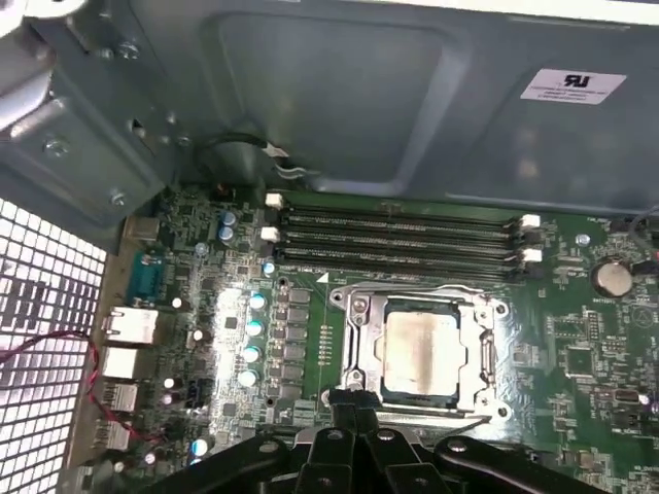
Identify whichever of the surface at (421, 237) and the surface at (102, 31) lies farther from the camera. The surface at (421, 237)
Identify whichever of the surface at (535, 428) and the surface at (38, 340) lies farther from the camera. The surface at (535, 428)
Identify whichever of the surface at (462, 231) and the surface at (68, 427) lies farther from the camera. The surface at (462, 231)
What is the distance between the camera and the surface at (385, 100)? Approx. 168 mm
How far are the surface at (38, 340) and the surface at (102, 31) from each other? Approx. 116 mm
